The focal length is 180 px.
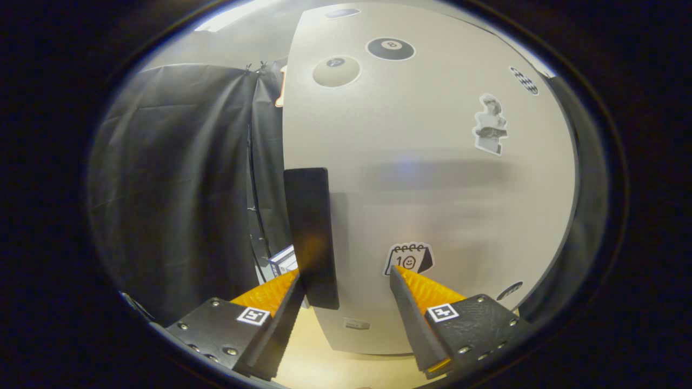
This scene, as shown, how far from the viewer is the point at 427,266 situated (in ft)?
0.40

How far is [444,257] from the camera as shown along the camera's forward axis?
0.387ft

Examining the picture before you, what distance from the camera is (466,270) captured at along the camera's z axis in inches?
4.56

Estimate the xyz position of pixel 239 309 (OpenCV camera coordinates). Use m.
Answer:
(-0.059, 0.066, 0.063)

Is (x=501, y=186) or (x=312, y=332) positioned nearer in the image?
(x=501, y=186)

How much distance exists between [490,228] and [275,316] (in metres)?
0.16

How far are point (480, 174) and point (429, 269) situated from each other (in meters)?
0.09

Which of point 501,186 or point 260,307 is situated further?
point 501,186

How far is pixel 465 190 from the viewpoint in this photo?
10.5cm

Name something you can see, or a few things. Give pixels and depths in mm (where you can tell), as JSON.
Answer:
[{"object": "grey stickered cabinet door", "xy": [432, 179], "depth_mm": 109}, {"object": "tall black vertical bar handle", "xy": [312, 237]}]

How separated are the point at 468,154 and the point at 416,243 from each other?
0.273ft

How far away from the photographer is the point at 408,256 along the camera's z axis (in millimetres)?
124

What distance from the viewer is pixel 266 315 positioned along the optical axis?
6.4cm

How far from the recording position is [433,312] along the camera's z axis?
64 millimetres

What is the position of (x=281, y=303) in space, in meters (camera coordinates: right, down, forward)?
(-0.040, 0.069, 0.082)

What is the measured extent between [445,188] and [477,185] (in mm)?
27

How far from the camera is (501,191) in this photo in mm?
98
